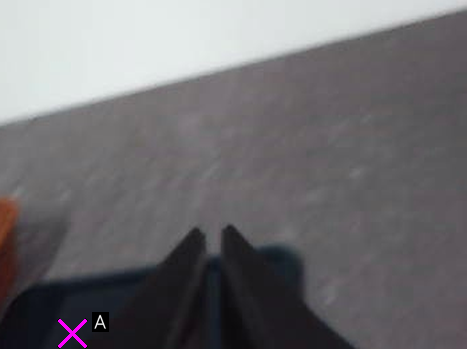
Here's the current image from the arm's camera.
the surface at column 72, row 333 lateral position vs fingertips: 11.2 centimeters to the left
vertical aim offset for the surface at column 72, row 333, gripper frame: 28.2 centimeters down
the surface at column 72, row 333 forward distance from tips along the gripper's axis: 28.8 centimeters
